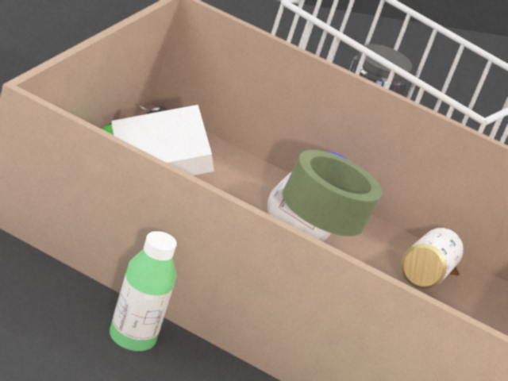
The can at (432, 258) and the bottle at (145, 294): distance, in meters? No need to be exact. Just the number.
0.4

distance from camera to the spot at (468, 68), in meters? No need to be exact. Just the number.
2.2

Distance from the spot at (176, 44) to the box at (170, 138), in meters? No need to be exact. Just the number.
0.3

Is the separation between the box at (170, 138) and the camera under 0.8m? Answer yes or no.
no

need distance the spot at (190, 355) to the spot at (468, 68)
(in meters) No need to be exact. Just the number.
1.0

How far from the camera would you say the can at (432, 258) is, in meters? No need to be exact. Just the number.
1.4

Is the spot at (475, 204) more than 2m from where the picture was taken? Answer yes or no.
no

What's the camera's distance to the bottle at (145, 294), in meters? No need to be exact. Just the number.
1.3

